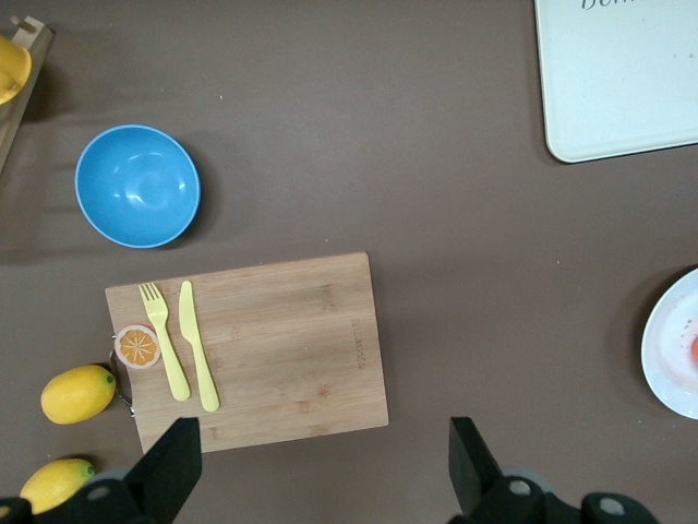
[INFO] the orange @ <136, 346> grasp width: 0.055m.
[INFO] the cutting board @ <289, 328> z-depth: 0.541m.
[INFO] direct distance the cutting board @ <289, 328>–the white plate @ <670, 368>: 0.533m.
